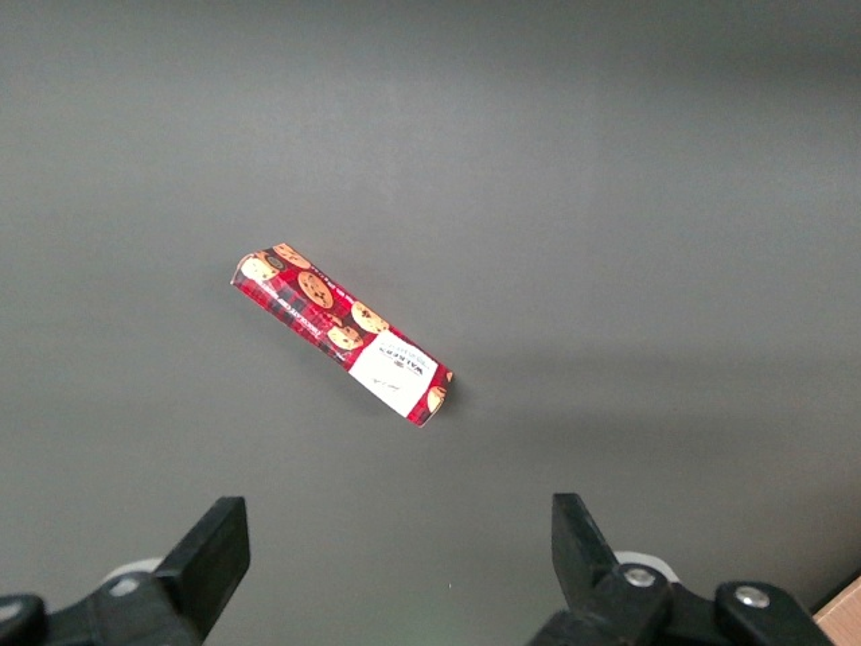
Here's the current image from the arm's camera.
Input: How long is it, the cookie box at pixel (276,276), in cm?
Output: I'd guess 24.7 centimeters.
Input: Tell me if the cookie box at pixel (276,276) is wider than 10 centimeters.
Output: nope
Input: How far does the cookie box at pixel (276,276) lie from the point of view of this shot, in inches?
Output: Roughly 19.9 inches from the viewpoint.
